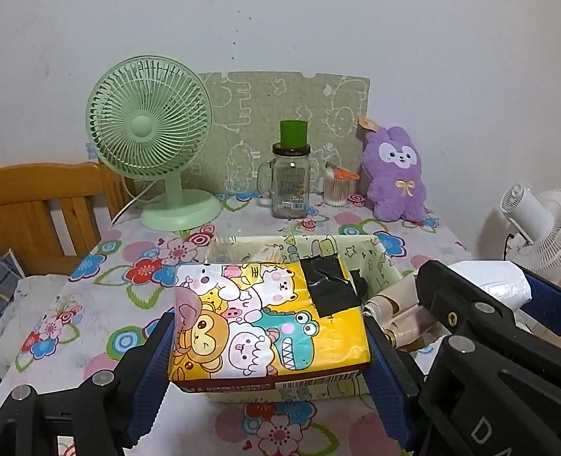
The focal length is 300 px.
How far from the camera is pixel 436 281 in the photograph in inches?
4.19

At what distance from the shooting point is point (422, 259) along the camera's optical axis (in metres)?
0.479

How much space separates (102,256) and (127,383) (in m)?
0.478

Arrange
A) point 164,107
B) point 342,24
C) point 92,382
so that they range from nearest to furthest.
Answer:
point 92,382
point 164,107
point 342,24

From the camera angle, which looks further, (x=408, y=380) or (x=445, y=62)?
(x=445, y=62)

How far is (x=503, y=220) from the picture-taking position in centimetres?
79.2

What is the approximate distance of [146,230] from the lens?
1.799 ft

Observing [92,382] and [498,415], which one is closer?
[498,415]

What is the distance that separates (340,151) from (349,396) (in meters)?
0.549

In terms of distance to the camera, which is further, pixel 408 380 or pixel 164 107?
pixel 164 107

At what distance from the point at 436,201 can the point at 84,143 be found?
3.045 feet

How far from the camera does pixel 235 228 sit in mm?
561

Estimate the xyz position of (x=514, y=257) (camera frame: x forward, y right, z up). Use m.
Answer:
(0.659, 0.652, -0.073)

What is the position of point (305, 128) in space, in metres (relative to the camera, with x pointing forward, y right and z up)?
(0.538, 0.048, 0.182)

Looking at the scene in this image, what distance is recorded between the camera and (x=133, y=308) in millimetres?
363

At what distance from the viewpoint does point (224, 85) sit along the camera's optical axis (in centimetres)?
60.1

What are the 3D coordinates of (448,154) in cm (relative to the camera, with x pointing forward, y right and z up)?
(69.1, 43.8, 19.4)

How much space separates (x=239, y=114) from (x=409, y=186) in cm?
39.3

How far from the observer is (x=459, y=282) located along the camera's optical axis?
9.5 cm

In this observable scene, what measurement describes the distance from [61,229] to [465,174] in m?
1.153

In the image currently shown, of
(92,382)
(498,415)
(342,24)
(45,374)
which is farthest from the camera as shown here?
(342,24)

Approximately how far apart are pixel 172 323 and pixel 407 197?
57.1 centimetres

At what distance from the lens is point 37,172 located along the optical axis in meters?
0.609
